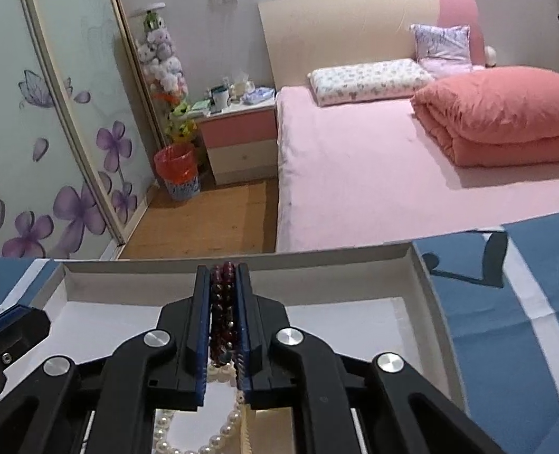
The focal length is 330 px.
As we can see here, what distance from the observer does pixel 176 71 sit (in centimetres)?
173.8

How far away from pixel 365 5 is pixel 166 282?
6.539 ft

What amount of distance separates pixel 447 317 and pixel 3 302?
1.483 ft

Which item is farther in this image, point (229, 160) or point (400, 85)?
point (229, 160)

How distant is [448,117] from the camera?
978 mm

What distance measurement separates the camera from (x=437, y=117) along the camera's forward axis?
1.081m

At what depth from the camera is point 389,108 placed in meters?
1.393

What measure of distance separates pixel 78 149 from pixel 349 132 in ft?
3.994

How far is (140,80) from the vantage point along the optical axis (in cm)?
185.7

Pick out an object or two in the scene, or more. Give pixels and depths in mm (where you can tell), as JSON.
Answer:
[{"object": "tray", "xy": [425, 283], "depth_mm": 213}, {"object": "pearl bracelet", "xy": [196, 443]}, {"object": "dark red bead bracelet", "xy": [224, 314]}]

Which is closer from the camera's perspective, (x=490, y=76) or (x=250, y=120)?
(x=490, y=76)

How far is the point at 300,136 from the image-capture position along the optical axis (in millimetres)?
1300

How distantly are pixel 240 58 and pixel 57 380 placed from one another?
82.88 inches

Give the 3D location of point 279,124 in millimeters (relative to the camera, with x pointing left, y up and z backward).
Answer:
(-8, 492, -1530)

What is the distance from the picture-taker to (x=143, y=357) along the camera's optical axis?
66 mm

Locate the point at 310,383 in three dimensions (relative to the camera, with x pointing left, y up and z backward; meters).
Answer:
(-0.007, -0.033, -0.062)

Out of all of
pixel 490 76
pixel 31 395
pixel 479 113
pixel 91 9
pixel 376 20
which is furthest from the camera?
pixel 376 20

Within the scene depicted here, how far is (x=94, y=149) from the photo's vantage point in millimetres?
1403
